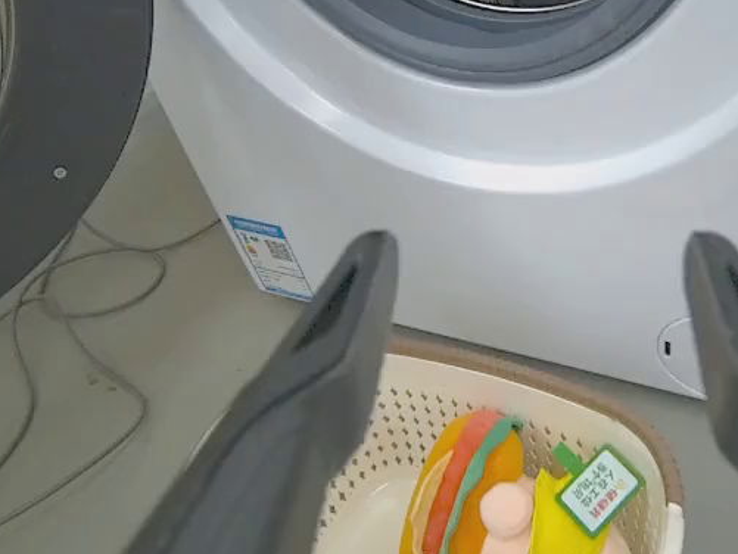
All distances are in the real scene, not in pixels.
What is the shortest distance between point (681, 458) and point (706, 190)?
26.2cm

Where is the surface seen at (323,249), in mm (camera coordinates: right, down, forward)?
(-41, -27, 704)

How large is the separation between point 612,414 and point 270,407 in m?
0.43

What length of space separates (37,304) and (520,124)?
713mm

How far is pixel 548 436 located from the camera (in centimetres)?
51.4

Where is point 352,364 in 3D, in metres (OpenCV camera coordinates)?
(-0.002, 0.010, 0.089)

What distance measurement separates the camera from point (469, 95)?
50.2 centimetres

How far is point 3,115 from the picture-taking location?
49.5 centimetres

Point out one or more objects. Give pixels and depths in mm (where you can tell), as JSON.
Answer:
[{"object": "basket", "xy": [433, 408], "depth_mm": 580}, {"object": "door", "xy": [86, 71], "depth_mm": 518}, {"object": "cable", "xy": [8, 342]}]

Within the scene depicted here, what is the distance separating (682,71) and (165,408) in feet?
1.99

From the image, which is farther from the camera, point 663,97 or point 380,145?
point 380,145

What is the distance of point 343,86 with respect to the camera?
56.3 cm

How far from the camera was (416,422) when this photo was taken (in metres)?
0.60

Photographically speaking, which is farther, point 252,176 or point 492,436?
point 252,176

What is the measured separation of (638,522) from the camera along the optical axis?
46.6cm

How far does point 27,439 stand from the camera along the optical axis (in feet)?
2.70

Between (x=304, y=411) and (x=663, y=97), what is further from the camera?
(x=663, y=97)

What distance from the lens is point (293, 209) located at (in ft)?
2.24
